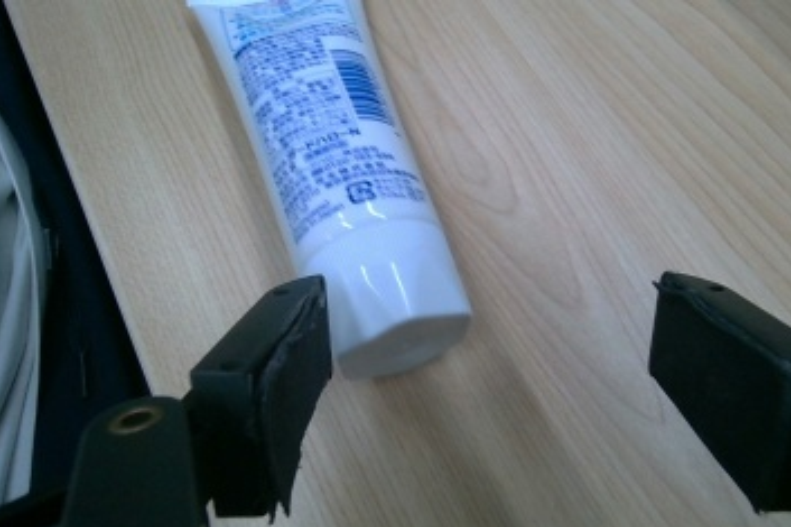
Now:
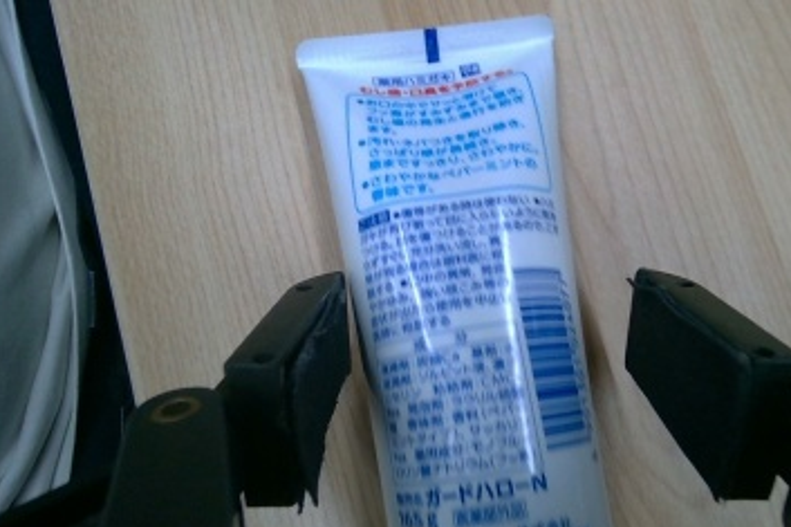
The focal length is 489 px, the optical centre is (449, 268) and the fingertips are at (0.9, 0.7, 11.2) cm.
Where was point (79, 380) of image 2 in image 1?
[40, 325]
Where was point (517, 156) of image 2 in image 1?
[330, 9]
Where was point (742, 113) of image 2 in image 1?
out of view
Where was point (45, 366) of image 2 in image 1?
[9, 312]
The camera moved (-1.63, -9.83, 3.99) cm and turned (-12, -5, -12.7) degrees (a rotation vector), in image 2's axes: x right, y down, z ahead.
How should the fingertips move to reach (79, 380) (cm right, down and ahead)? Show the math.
In image 1: (40, 325)
Lens distortion: small
Without the rotation = (40, 325) rotated by (12, 5, 12.7) degrees = (110, 140)
Parallax in y = 140 - 380 = -240 px
Pixels from centre = 140 - 268 = -128 px
Depth = (focal length × move down - pixels from centre × move ahead) / parallax = (489 × (-9.83) - (-128) × 3.99) / (-240) = (-4806.87 - (-510.72)) / (-240) = -4296.15 / (-240) = 17.9 cm
Right of the camera ≈ -13.7 cm
Down from the camera ≈ 4.1 cm
Offset = (right, down, depth) - fingertips = (-13.7, 4.1, 17.9) - (0.9, 0.7, 11.2) = (-14.6, 3.4, 6.7) cm
Between the fingers? no
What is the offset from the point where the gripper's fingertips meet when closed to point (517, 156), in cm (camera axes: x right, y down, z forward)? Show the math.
In image 1: (330, 9)
Lens distortion: small
Without the rotation = (330, 9) rotated by (12, 5, 12.7) degrees = (439, -155)
Parallax in y = -155 - 156 = -311 px
Pixels from centre = -155 - 268 = -423 px
Depth = (focal length × move down - pixels from centre × move ahead) / parallax = (489 × (-9.83) - (-423) × 3.99) / (-311) = (-4806.87 - (-1687.77)) / (-311) = -3119.1 / (-311) = 10.0 cm
Right of the camera = (x - centre x) × depth / focal length = (517 - 449) × 10.0 / 489 = 1.4 cm
Down from the camera = (y - centre y) × depth / focal length = (156 - 268) × 10.0 / 489 = -2.3 cm
Offset = (right, down, depth) - fingertips = (1.4, -2.3, 10.0) - (0.9, 0.7, 11.2) = (0.5, -3.0, -1.2) cm
Between the fingers? no
